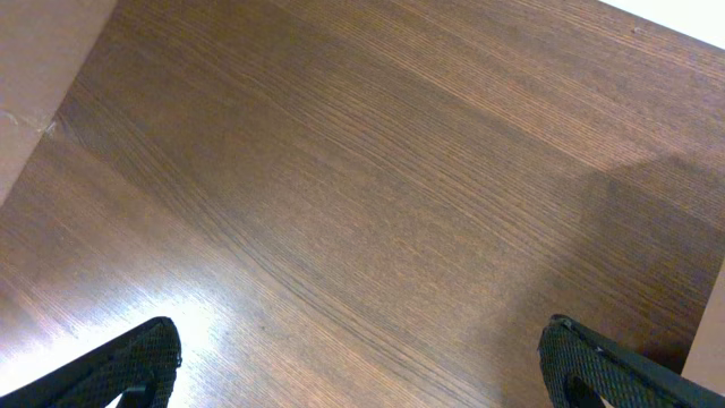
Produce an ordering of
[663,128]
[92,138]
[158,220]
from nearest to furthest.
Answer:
[663,128] → [158,220] → [92,138]

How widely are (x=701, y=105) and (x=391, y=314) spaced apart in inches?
13.79

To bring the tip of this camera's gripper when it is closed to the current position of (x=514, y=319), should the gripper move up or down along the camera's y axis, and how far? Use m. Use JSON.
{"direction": "down", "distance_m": 0.075}

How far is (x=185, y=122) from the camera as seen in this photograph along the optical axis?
0.45 m

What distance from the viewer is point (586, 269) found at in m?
0.34

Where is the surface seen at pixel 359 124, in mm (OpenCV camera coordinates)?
(-4, -88, 402)

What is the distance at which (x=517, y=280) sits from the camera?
1.160 feet

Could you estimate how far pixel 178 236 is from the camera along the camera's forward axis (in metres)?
0.44

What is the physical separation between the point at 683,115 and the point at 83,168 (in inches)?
26.68

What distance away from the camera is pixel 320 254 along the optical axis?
397 millimetres

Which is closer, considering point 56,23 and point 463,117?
point 463,117

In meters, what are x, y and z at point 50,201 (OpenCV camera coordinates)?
(-0.414, -0.005, 0.481)

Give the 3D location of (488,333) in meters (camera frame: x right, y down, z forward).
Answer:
(0.121, 0.124, 0.354)

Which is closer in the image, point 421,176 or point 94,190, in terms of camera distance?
point 421,176

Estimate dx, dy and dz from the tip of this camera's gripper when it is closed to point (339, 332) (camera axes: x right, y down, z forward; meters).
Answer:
(-0.024, 0.100, 0.289)

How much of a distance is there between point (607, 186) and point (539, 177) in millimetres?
61

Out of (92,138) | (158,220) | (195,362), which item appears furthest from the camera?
(92,138)

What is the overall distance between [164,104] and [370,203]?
0.29 meters

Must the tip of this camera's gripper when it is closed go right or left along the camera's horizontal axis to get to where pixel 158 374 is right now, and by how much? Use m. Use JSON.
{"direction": "left", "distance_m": 0.048}

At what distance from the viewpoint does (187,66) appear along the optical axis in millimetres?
457

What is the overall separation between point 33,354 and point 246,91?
43.0 centimetres

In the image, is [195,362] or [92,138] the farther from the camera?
[92,138]

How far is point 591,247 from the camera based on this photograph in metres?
0.34

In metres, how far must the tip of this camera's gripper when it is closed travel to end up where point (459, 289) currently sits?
0.29

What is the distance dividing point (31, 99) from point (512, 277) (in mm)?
614

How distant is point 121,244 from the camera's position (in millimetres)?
451

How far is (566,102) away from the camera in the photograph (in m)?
0.36
